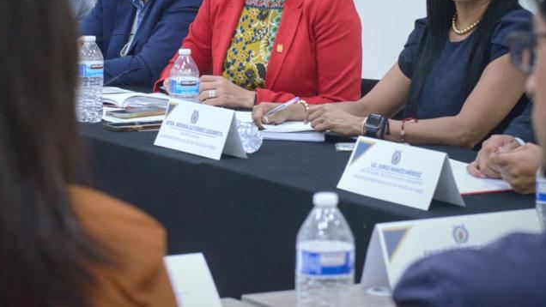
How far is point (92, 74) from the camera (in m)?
3.178
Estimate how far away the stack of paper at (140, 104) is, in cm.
315.3
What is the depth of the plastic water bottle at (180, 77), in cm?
318.9
